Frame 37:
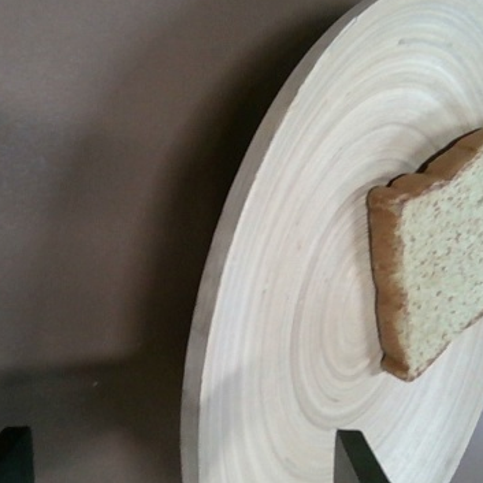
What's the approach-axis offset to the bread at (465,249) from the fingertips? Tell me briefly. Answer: 13.8 centimetres ahead.
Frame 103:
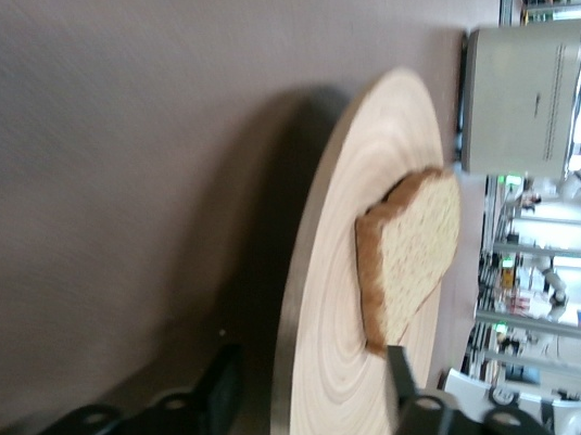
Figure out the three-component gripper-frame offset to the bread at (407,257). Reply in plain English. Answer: 6.0 centimetres right, 2.4 centimetres up and 14.8 centimetres forward, relative to the hand.
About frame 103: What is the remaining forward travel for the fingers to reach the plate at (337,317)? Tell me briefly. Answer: Approx. 9.5 centimetres.
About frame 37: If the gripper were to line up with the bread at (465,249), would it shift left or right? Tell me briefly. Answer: The bread at (465,249)? right.
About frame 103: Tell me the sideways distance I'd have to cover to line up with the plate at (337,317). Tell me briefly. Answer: Just about 0.8 centimetres right.
